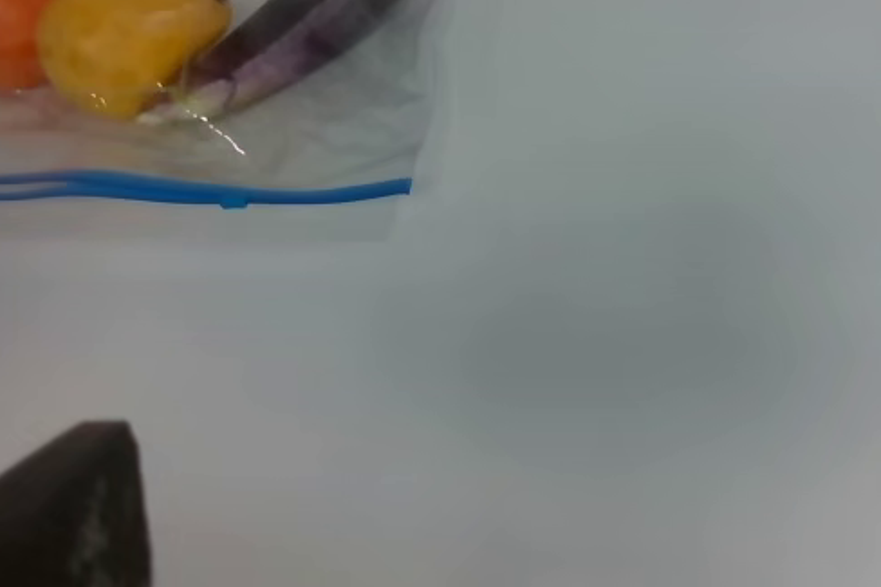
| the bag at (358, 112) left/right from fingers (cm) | left 8.7 |
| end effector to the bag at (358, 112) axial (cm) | 42.4 |
